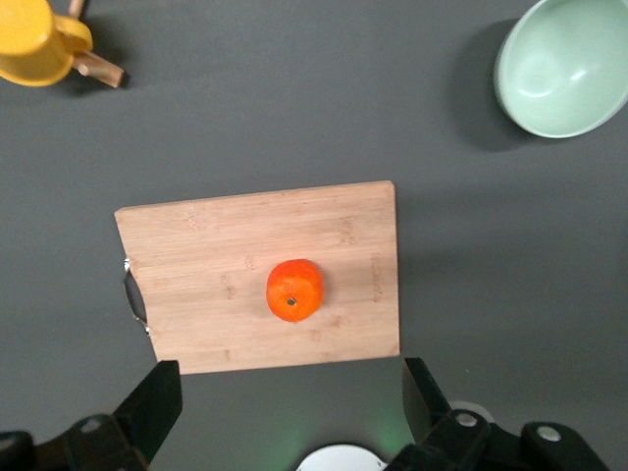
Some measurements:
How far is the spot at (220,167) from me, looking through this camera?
about 44 cm
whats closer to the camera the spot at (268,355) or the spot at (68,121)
the spot at (68,121)
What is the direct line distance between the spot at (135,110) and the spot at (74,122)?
about 7 cm
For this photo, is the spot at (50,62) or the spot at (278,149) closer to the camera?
the spot at (50,62)
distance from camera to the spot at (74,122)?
about 42 cm
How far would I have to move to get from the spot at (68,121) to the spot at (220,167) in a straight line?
about 18 cm
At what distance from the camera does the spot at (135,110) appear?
about 42 cm
